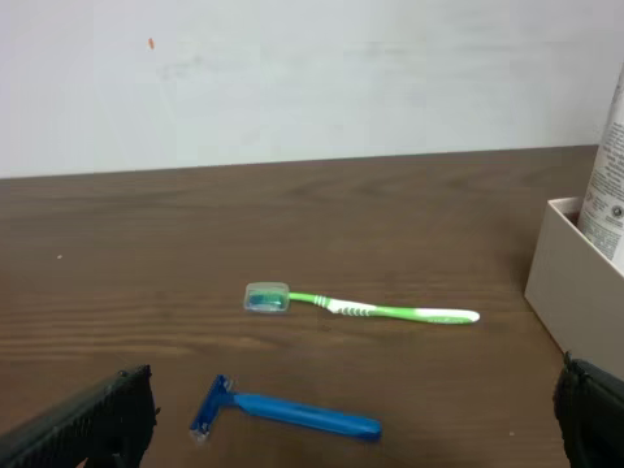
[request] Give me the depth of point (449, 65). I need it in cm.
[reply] Around 52.9 cm
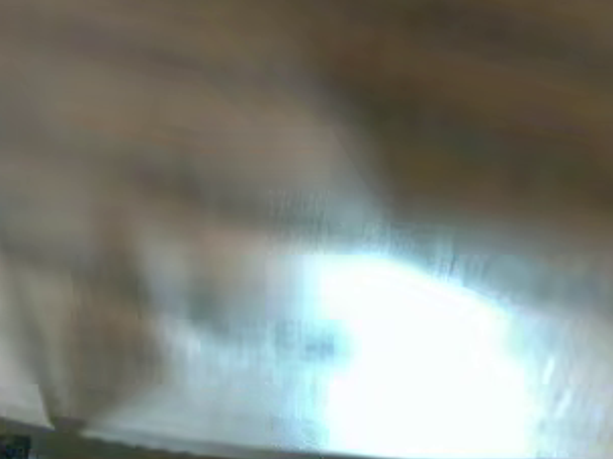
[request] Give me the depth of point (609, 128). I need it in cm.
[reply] Around 7.4 cm
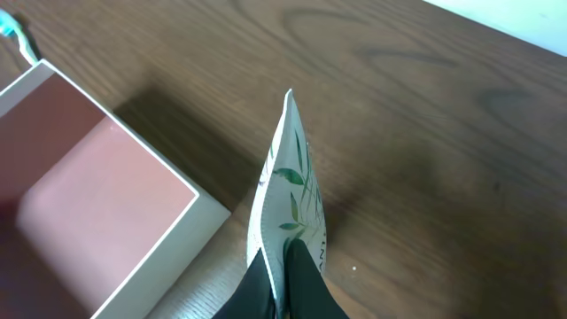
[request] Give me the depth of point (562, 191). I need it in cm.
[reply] Around 25.8 cm
